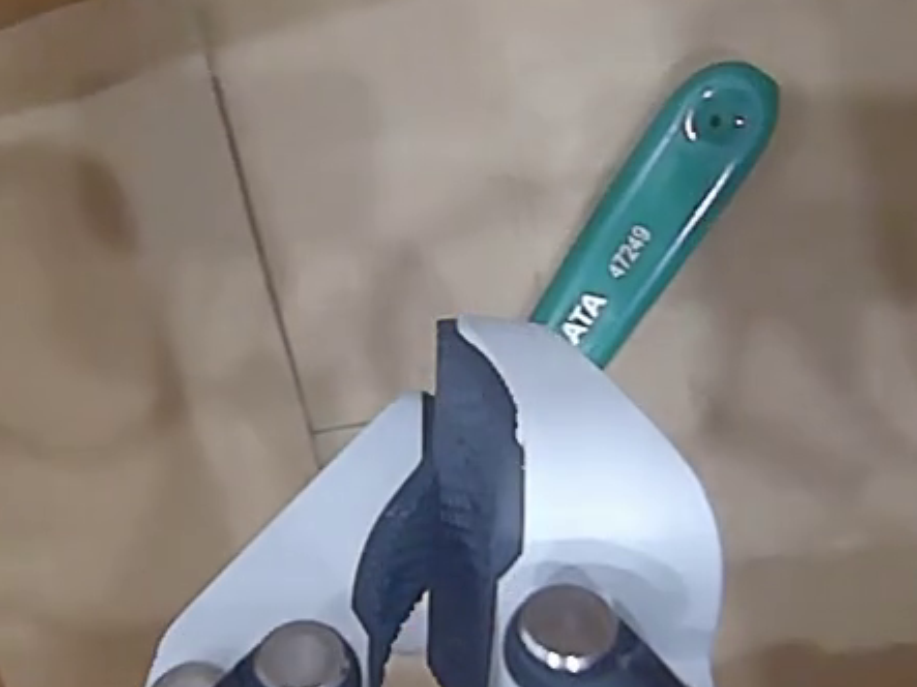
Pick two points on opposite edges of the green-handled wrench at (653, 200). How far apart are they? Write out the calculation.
Physical size ≈ 2.2 cm
Edges: (616, 173), (705, 237)
Size in pixels = √((705 - 616)² + (237 - 173)²) = 110 px
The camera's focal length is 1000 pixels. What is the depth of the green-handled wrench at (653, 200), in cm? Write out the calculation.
Distance = focal length · physical size / size in pixels = 1000 · 2.2 / 110 = 20.0 cm
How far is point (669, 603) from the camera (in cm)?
9.6
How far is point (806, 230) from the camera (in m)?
0.199
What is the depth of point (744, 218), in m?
0.201
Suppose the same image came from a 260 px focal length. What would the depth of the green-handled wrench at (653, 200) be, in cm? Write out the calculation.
Distance = focal length · physical size / size in pixels = 260 · 2.2 / 110 = 5.2 cm
